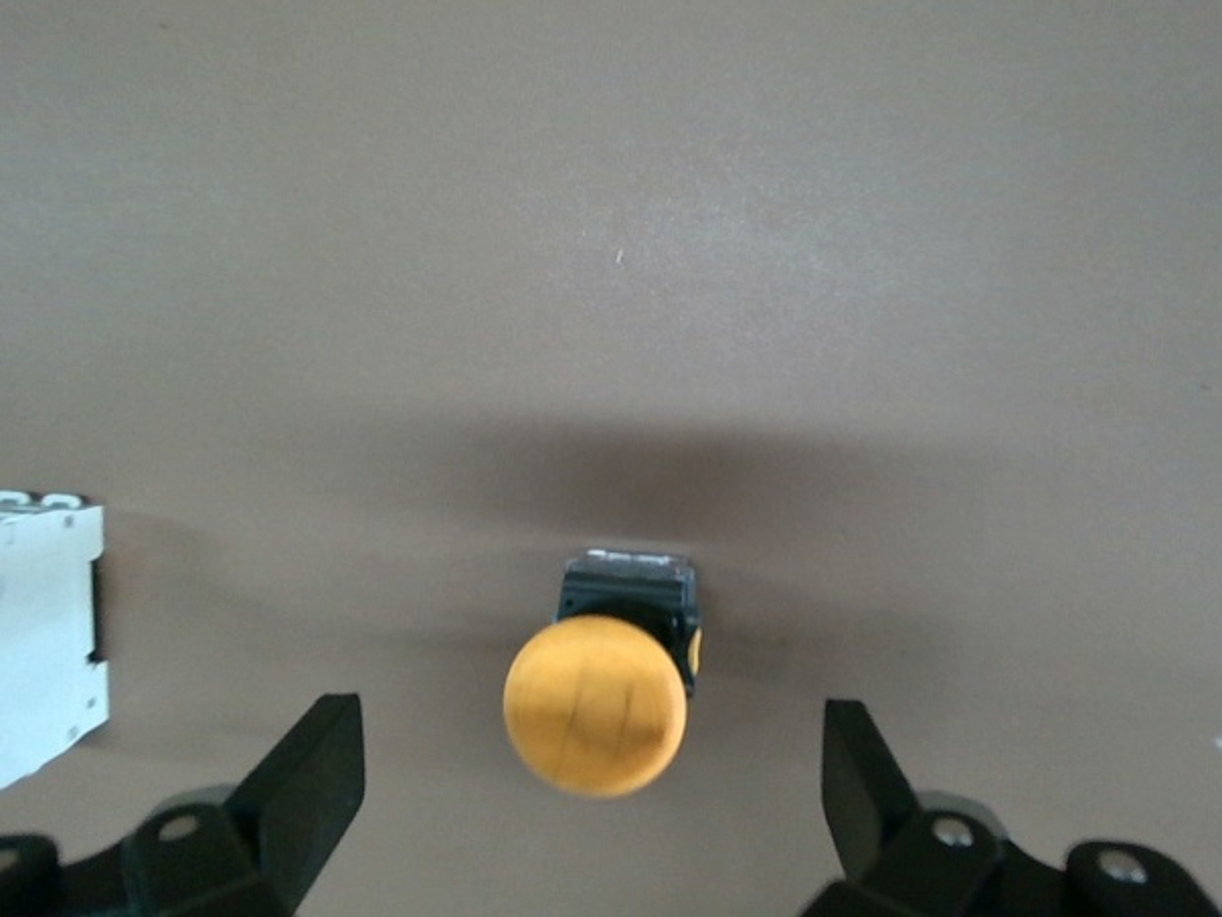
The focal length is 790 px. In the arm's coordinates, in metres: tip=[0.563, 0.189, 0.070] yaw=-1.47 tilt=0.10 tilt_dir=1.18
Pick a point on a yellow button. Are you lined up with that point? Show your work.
Yellow button: pixel (595, 705)
Spot straight below the gripper: (601, 717)
Offset right in the image: about -0.002 m
Offset up in the image: about 0.003 m
Image right, in the arm's axes = (cos(yaw), sin(yaw)) = (cos(-1.47), sin(-1.47)) = (0.101, -0.995)
Image up, in the arm's axes = (-sin(yaw), cos(yaw)) = (0.995, 0.101)
Move = offset right * image right + offset up * image up = -0.002 * (0.101, -0.995) + 0.003 * (0.995, 0.101) = (0.003, 0.002) m
Target = tip + move = (0.563, 0.189) + (0.003, 0.002) = (0.566, 0.191) m
Distance to move = sqrt(0.003^2 + 0.002^2) = 0.004 m
Lined up (within 0.02 m)? 0.004 < 0.02, so yes
